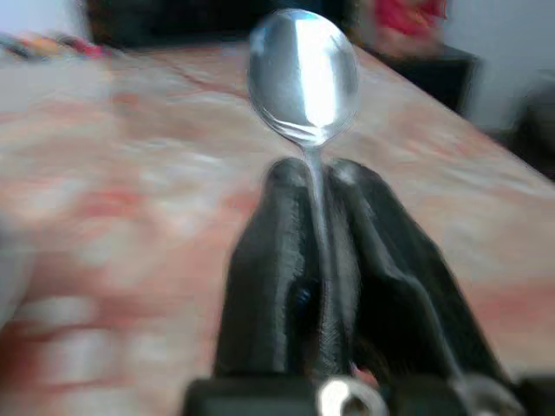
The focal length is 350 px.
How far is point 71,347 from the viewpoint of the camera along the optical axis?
17.1 cm

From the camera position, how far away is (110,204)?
28.7 cm

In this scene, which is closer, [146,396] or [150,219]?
[146,396]

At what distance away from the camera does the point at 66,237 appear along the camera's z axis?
0.810 feet

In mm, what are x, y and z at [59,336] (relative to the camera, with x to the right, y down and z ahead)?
(-112, 67, 176)

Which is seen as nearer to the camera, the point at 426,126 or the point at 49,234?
the point at 49,234

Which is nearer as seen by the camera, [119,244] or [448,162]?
[119,244]

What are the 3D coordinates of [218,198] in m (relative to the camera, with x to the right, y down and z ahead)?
(-0.051, -0.005, 0.292)

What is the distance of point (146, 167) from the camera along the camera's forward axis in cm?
34.5

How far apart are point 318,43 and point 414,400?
107 millimetres

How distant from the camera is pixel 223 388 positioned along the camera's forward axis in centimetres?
6.5

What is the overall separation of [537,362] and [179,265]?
194 millimetres

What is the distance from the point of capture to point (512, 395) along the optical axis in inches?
2.64

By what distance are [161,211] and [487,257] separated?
0.236 metres

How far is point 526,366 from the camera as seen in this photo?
0.156 m

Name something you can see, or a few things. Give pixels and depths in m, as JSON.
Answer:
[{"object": "spoon", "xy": [303, 74], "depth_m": 0.116}]

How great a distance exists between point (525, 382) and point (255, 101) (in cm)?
10.6

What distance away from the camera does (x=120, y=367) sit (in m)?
0.161
